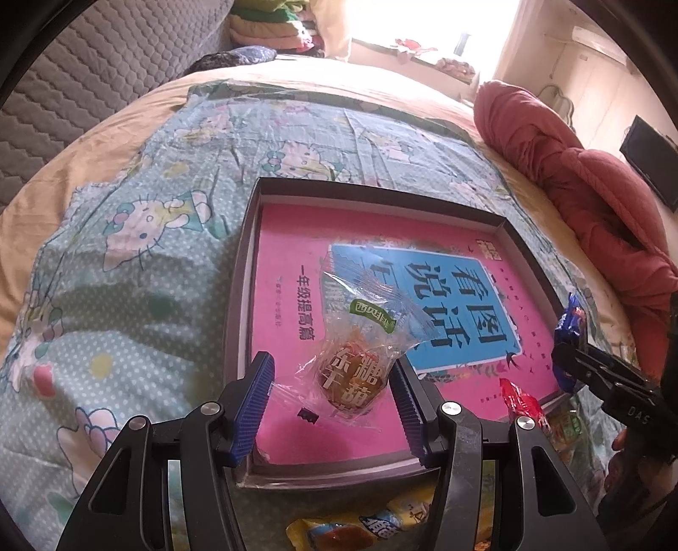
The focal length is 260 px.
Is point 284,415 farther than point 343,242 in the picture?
No

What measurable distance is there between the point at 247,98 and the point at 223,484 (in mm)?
577

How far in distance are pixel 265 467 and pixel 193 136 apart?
1.301 feet

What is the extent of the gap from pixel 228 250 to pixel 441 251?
0.642 ft

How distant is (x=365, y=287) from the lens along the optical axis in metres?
0.191

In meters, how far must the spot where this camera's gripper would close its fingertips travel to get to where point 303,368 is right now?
0.022

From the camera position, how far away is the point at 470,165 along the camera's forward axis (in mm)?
441

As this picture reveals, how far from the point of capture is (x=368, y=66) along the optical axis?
3.689 feet

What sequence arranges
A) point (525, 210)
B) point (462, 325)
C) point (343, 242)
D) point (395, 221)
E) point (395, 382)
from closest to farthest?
point (395, 382) < point (462, 325) < point (343, 242) < point (395, 221) < point (525, 210)

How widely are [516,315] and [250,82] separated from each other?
665mm

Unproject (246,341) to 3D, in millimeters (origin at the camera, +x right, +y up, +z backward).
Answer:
(-51, -30, -145)

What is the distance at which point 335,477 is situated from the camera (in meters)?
0.094

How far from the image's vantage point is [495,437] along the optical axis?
0.192ft

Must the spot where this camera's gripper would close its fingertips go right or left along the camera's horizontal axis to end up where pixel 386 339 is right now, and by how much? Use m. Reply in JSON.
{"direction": "right", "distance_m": 0.022}

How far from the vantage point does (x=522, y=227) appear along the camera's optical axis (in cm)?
35.5

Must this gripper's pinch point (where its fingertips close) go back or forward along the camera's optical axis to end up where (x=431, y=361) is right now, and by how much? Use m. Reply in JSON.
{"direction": "forward", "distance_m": 0.036}

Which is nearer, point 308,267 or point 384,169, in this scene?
point 308,267

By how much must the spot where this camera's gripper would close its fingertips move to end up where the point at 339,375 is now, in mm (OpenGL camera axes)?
(2, 1, 29)

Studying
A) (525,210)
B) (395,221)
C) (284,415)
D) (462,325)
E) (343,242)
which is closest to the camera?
(284,415)

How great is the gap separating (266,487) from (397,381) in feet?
0.229

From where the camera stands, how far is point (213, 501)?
38mm

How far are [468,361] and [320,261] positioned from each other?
0.137 metres

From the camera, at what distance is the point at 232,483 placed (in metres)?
0.096

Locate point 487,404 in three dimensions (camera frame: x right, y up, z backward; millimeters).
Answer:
(111, -83, -153)

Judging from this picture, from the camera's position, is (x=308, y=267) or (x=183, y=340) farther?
(x=308, y=267)

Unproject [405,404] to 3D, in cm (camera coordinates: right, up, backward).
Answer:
(2.5, -4.0, -8.4)

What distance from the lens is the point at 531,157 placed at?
0.520 metres
